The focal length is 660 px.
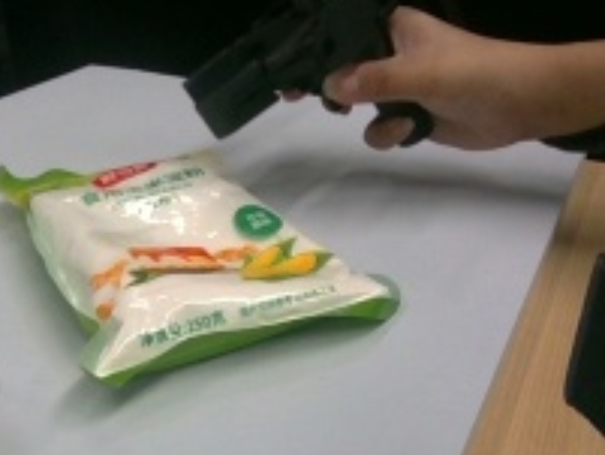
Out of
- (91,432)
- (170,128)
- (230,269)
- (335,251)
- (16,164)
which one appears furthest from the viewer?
(170,128)

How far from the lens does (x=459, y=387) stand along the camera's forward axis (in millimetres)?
274

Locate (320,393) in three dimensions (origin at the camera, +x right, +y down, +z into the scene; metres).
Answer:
(0.006, 0.066, 0.264)

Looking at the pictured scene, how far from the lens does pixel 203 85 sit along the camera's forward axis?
1.377 ft

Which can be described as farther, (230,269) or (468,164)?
(468,164)

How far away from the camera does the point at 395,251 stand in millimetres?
371

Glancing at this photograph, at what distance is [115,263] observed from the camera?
0.940 feet

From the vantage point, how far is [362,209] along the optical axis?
418mm

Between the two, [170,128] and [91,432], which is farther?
[170,128]

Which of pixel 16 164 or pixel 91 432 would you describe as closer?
pixel 91 432

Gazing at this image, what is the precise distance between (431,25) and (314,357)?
20.8 cm

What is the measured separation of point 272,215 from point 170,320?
10.6 centimetres

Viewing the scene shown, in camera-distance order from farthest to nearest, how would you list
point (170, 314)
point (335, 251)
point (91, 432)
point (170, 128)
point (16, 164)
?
point (170, 128)
point (16, 164)
point (335, 251)
point (170, 314)
point (91, 432)

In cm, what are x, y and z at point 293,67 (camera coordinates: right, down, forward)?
(-0.6, -8.1, 34.2)

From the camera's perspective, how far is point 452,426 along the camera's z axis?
254 mm

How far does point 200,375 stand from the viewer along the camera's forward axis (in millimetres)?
269

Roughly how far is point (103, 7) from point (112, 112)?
706 mm

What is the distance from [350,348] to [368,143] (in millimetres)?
168

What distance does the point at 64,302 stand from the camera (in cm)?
31.1

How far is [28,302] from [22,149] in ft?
0.758

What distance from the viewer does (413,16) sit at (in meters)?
0.390

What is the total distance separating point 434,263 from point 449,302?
37 mm

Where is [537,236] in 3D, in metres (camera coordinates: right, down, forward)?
(0.128, 0.006, 0.393)
